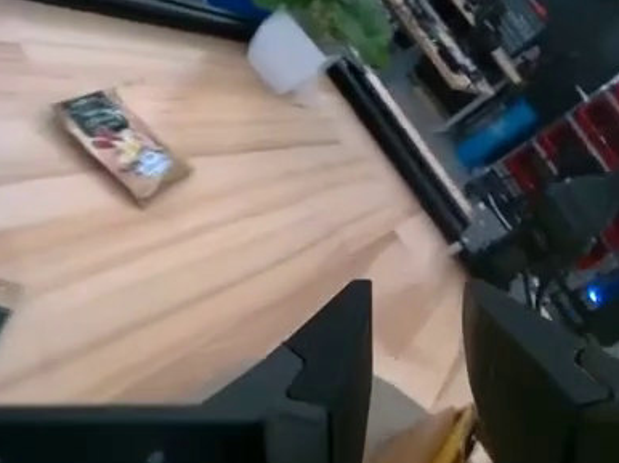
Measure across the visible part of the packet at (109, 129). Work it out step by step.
Physical span ~ 7.3 cm
Edges: (78, 98), (167, 187)
Apparent span = sqrt((167 - 78)**2 + (187 - 98)**2) = 126 px
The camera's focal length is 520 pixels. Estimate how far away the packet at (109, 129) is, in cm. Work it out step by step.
Distance = focal length * physical span / apparent span = 520 * 7.3 / 126 = 30.1 cm
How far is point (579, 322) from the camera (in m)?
3.948
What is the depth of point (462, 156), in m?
4.439
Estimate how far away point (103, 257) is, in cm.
26.6
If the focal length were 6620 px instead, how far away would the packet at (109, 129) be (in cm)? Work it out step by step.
Distance = focal length * physical span / apparent span = 6620 * 7.3 / 126 = 383.5 cm
